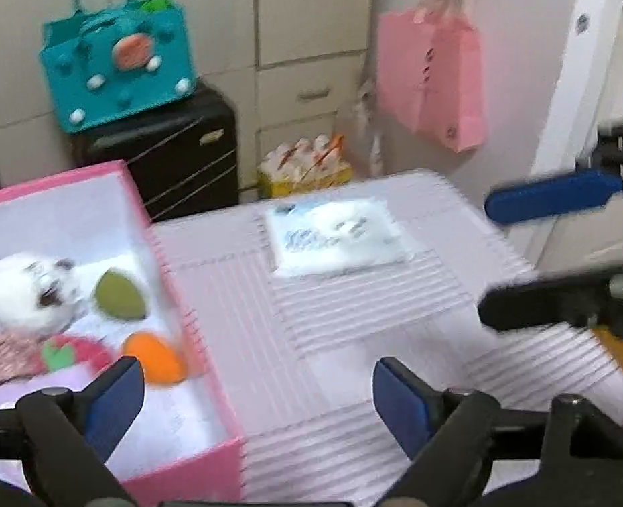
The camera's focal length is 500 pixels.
(1) How much more distant from the viewpoint is the spot at pixel x=256, y=225 than the spot at pixel x=337, y=325? In centimeters, please. Just the number.
Solution: 9.3
(2) Is the spot at pixel x=568, y=379 nearer to the camera than the spot at pixel x=420, y=176, or the other way round?
Solution: spot at pixel x=568, y=379
(3) From where this photo was taken, how far away is the spot at pixel x=605, y=314? In centimeters, please. Just the number.
Solution: 13.3
(4) Depth comparison between the spot at pixel x=424, y=88 and the spot at pixel x=608, y=465: which is farther?
Solution: spot at pixel x=424, y=88
